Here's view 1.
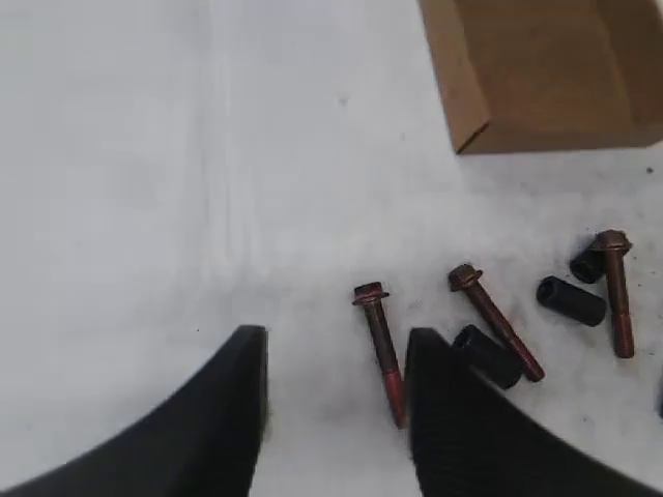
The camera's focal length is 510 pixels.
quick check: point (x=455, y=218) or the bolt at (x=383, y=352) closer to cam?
Between point (x=455, y=218) and the bolt at (x=383, y=352), the lens is nearest to the bolt at (x=383, y=352).
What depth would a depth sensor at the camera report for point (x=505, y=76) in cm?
In this image, the depth of point (x=505, y=76) is roughly 35.0 centimeters.
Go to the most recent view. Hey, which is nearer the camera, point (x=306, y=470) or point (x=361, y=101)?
Of point (x=306, y=470) and point (x=361, y=101), the lower depth value goes to point (x=306, y=470).
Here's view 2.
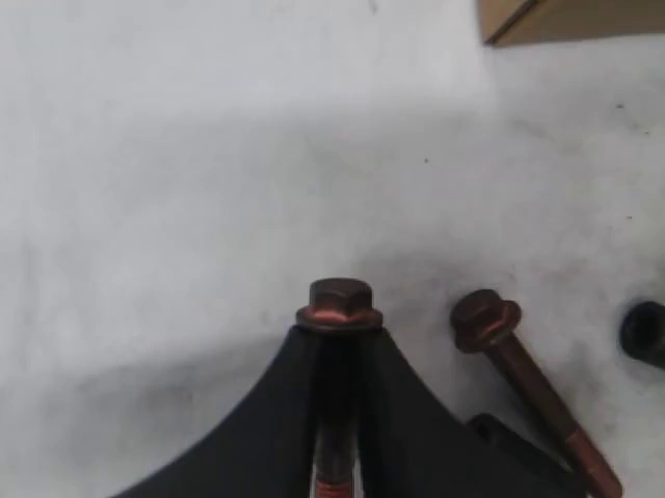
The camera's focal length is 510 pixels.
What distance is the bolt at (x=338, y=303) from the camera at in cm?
In camera coordinates, the bolt at (x=338, y=303) has a depth of 10.8 centimeters.
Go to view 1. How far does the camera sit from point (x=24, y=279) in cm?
Point (x=24, y=279) appears at a camera distance of 24.6 centimeters.
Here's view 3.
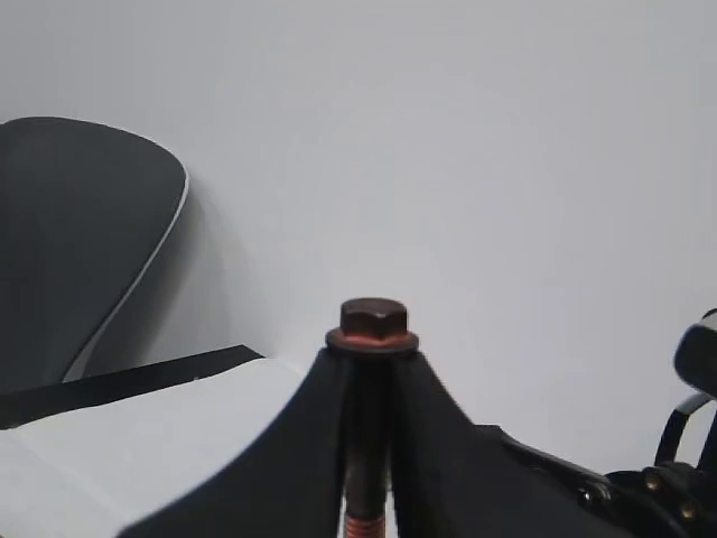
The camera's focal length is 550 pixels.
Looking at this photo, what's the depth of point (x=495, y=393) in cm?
The distance between the lens and point (x=495, y=393) is 65.3 centimeters.
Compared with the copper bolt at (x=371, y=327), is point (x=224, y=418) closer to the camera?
nope
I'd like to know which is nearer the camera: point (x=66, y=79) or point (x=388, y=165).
Depth-wise, of point (x=66, y=79) and point (x=388, y=165), the nearer is point (x=388, y=165).
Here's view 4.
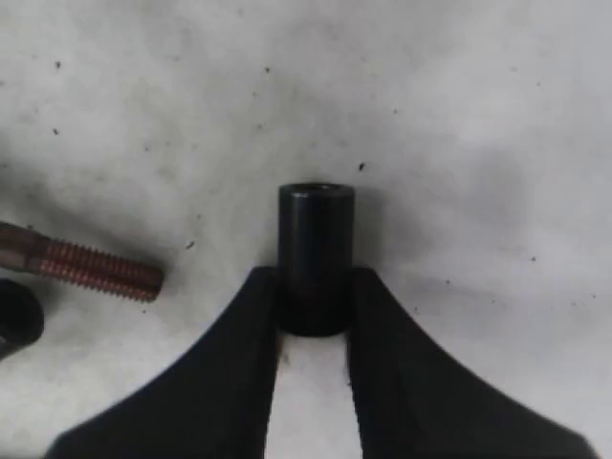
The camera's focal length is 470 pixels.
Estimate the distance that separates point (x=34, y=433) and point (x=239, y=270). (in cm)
Point (x=239, y=270) lies at a distance from point (x=34, y=433) of about 7.0 centimeters.
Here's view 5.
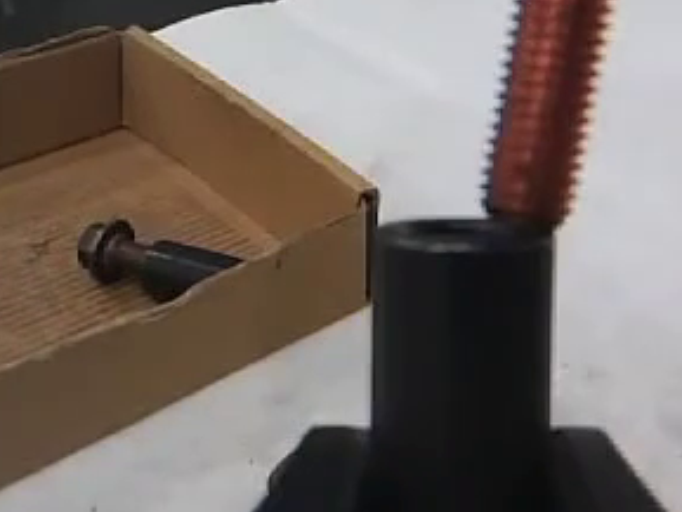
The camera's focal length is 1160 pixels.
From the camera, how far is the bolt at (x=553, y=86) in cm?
The range from the camera to the bolt at (x=553, y=86) is 11.6 centimeters.
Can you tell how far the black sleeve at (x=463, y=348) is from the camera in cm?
From where the picture was taken, the black sleeve at (x=463, y=348) is about 10.7 centimeters away.
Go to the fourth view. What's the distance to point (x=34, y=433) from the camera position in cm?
From where the picture was taken, point (x=34, y=433) is about 12.5 centimeters away.
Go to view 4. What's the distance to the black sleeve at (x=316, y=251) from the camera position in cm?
From the lens, the black sleeve at (x=316, y=251) is about 10.4 centimeters away.
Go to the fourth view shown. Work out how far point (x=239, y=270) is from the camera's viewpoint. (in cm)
Point (x=239, y=270) has a depth from the camera of 12.0 centimeters.
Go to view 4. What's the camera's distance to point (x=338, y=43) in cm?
The camera is separated from point (x=338, y=43) by 11.3 centimeters.
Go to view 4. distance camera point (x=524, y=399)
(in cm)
The camera sees point (x=524, y=399) at a depth of 12.6 centimeters.
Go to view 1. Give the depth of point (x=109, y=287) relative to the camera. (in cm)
The camera is separated from point (x=109, y=287) by 25.2 centimeters.
